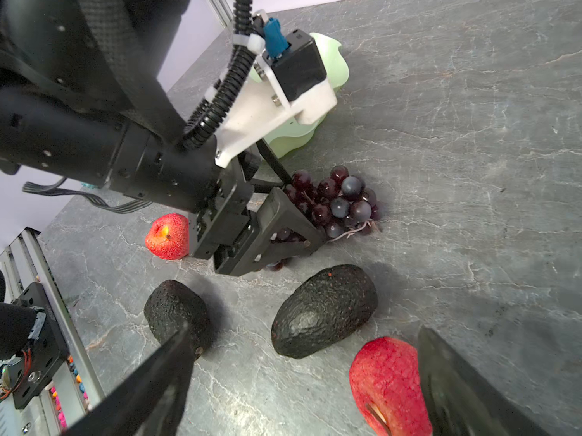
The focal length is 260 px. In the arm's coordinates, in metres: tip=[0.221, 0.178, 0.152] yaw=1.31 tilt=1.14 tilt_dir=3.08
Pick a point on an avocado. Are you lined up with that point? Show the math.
Avocado: at (332, 304)
Where the gripper would land if lowered vertically: (359, 367)
Error right in the picture ≈ -0.015 m
Error up in the picture ≈ 0.037 m
Picture right, in the arm's axes = (cos(yaw), sin(yaw)) = (cos(1.31), sin(1.31)) = (0.258, 0.966)
Picture up, in the arm's axes = (-sin(yaw), cos(yaw)) = (-0.966, 0.258)
Move = error right × picture right + error up × picture up = -0.015 × (0.258, 0.966) + 0.037 × (-0.966, 0.258) = (-0.040, -0.005) m
New position = tip + move = (0.221, 0.178) + (-0.040, -0.005) = (0.181, 0.173) m
Distance to move = √((-0.040)² + (-0.005)²) = 0.040 m
Lined up (within 0.02 m)? 0.040 ≥ 0.02, so no
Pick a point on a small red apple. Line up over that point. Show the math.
Small red apple: at (166, 239)
Where the gripper would land if lowered vertically: (359, 367)
Error right in the picture ≈ -0.218 m
Error up in the picture ≈ 0.129 m
Picture right, in the arm's axes = (cos(yaw), sin(yaw)) = (cos(1.31), sin(1.31)) = (0.258, 0.966)
Picture up, in the arm's axes = (-sin(yaw), cos(yaw)) = (-0.966, 0.258)
Move = error right × picture right + error up × picture up = -0.218 × (0.258, 0.966) + 0.129 × (-0.966, 0.258) = (-0.181, -0.177) m
New position = tip + move = (0.221, 0.178) + (-0.181, -0.177) = (0.040, 0.001) m
Distance to move = √((-0.181)² + (-0.177)²) = 0.253 m
Lined up before the move (within 0.02 m)? 0.253 ≥ 0.02, so no
